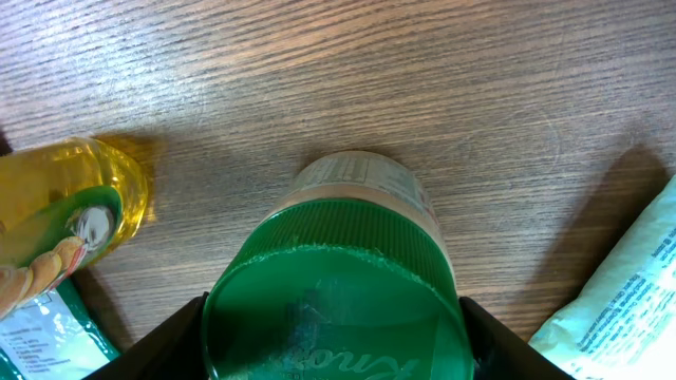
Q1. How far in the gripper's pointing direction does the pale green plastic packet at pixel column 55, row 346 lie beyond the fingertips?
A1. Approx. 0.064 meters

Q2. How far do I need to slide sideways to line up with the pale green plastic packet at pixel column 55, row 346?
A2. 0.157 meters to the left

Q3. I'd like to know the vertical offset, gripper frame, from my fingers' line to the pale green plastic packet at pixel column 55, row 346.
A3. 0.089 meters down

